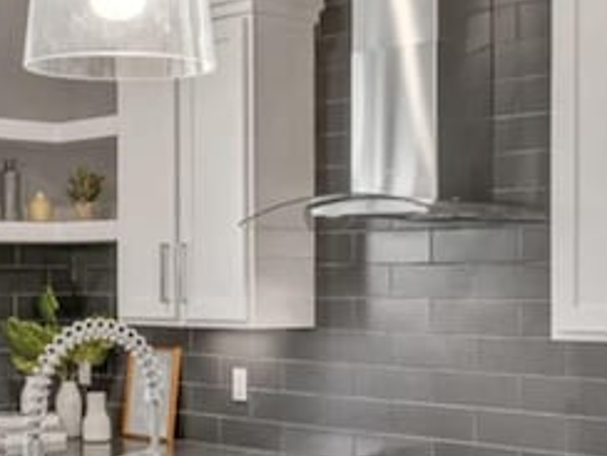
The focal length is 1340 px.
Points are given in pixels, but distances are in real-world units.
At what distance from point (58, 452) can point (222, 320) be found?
78 centimetres

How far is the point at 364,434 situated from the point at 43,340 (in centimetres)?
121

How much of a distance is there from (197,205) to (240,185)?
0.19 metres

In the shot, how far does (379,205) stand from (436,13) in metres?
0.57

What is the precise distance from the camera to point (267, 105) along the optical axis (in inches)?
166

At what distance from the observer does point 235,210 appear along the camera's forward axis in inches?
165

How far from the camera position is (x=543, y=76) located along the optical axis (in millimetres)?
3829

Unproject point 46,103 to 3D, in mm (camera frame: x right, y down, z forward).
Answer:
(-1005, -485, 5178)

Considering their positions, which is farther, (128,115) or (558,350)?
(128,115)

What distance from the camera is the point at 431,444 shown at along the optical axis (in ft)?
13.3

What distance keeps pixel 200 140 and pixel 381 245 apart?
67cm

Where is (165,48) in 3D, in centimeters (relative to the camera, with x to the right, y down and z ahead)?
(-19, -25, 185)

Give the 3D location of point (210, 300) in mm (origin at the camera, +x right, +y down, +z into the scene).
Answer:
(-298, 230, 4250)

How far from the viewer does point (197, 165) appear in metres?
4.30

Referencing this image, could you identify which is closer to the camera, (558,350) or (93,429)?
(558,350)

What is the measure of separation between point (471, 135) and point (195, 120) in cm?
95

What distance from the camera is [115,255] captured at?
5.01 meters

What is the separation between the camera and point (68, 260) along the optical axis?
5.18 m

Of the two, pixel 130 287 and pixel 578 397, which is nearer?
pixel 578 397

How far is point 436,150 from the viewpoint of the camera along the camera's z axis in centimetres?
375

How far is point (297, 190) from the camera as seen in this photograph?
14.2ft
